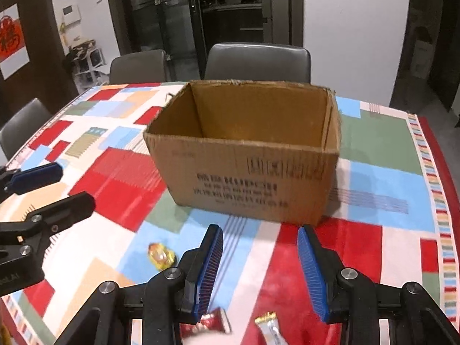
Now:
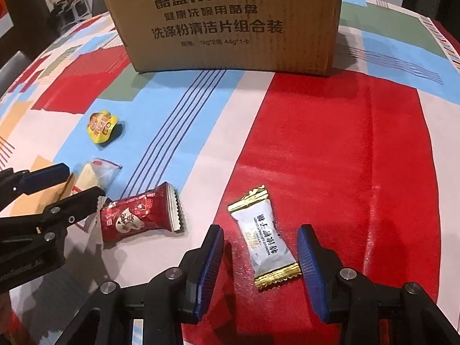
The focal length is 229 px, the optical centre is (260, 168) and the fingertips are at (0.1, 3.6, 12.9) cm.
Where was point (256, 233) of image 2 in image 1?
[270, 335]
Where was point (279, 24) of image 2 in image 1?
[286, 204]
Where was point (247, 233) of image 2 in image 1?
[265, 334]
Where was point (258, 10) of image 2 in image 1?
[273, 196]
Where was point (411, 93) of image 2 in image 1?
[377, 232]
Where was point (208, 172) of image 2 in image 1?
[241, 299]
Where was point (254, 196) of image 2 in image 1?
[269, 316]
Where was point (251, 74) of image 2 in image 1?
[265, 226]
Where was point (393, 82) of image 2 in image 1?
[365, 223]
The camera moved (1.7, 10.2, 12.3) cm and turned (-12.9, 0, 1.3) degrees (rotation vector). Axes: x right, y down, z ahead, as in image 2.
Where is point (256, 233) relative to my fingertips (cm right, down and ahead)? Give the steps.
In image 1: (270, 335)
Lens distortion: too large to triangulate
Depth by eye ≈ 12.4 cm
Right of the camera = (x − centre x) × depth ÷ focal length = (256 − 260) × 12.4 ÷ 229 = -0.2 cm
Down from the camera = (y − centre y) × depth ÷ focal length = (233 − 168) × 12.4 ÷ 229 = 3.5 cm
From the fingertips = (right, down, depth) − fingertips = (-0.2, 3.5, 12.4) − (0.1, 3.6, 12.9) = (-0.3, -0.1, -0.5) cm
Would the fingertips close on that exact spot? yes
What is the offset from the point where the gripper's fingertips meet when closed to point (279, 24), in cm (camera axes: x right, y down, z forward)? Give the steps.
In image 1: (286, 204)
Lens distortion: too large to triangulate
Depth by eye ≈ 16.7 cm
Right of the camera ≈ 1.7 cm
Down from the camera ≈ -12.3 cm
From the fingertips = (right, down, depth) − fingertips = (1.7, -12.3, 16.7) − (0.1, 3.6, 12.9) = (1.6, -15.9, 3.8) cm
Would the fingertips close on that exact spot? no
